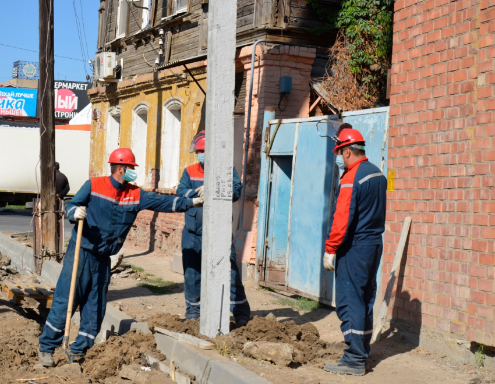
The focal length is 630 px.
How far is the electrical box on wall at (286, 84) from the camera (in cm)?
990.6
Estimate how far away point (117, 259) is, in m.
10.398
